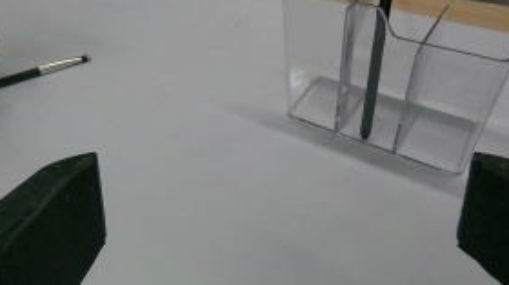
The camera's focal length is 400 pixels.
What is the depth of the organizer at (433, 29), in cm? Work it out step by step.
Real size ≈ 12.5 cm
Opposite edges: (283, 3), (504, 82)
Size in pixels = √((504 - 283)² + (82 - 3)²) = 235 px
Distance = focal length × real size / size in pixels = 400 × 12.5 / 235 = 21.3 cm
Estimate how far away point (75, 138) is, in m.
0.308
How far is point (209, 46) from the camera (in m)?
0.387
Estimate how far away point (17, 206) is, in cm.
6.6
